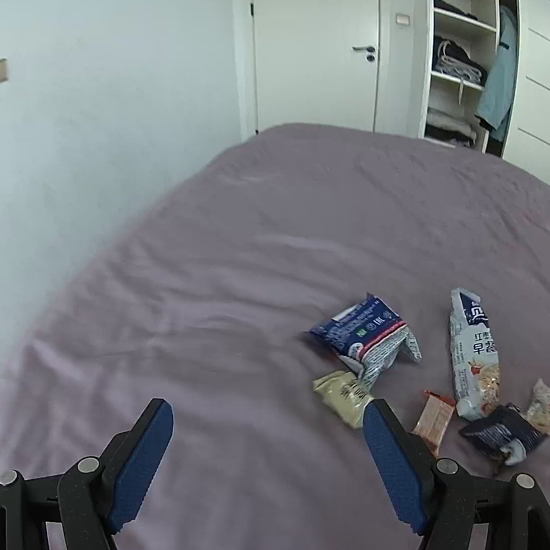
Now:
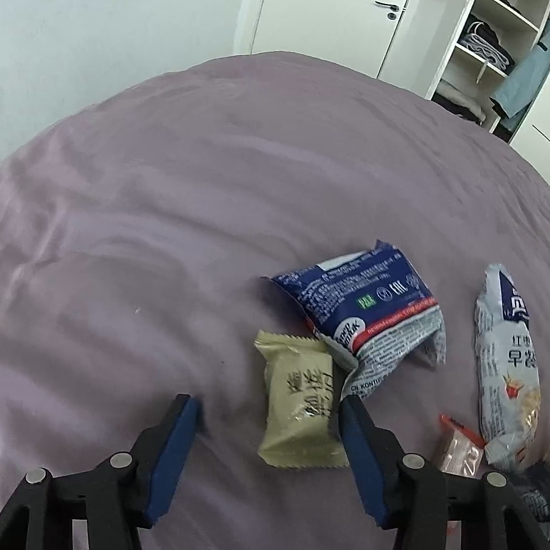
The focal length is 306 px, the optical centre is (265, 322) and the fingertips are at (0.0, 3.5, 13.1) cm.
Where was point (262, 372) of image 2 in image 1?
[317, 385]
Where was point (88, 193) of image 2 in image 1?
[187, 290]
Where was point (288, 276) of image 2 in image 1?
[317, 328]
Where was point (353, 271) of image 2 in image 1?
[353, 317]
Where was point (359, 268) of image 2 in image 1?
[356, 315]
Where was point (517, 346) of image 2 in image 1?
[479, 340]
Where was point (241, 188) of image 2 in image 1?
[284, 276]
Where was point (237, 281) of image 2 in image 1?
[290, 333]
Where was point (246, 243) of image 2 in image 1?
[292, 312]
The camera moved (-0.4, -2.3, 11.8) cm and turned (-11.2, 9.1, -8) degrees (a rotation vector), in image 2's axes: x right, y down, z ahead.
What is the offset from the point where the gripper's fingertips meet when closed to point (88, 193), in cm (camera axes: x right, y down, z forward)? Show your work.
Same point in image 1: (187, 290)
Lens distortion: too large to triangulate
Estimated depth ≈ 16.3 cm
Right of the camera ≈ -11.7 cm
Down from the camera ≈ -8.5 cm
From the fingertips = (right, down, depth) − fingertips = (-11.7, -8.5, 16.3) − (0.0, 3.5, 13.1) = (-11.7, -12.0, 3.2) cm
Is that point where the fingertips would close? no
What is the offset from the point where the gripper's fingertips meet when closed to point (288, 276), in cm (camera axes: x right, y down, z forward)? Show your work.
Same point in image 1: (317, 328)
Lens distortion: too large to triangulate
Estimated depth ≈ 14.1 cm
Right of the camera = (x − centre x) × depth / focal length = (288 − 265) × 14.1 / 306 = 1.1 cm
Down from the camera = (y − centre y) × depth / focal length = (276 − 322) × 14.1 / 306 = -2.1 cm
From the fingertips = (right, down, depth) − fingertips = (1.1, -2.1, 14.1) − (0.0, 3.5, 13.1) = (1.1, -5.6, 1.0) cm
Is that point where the fingertips would close? no
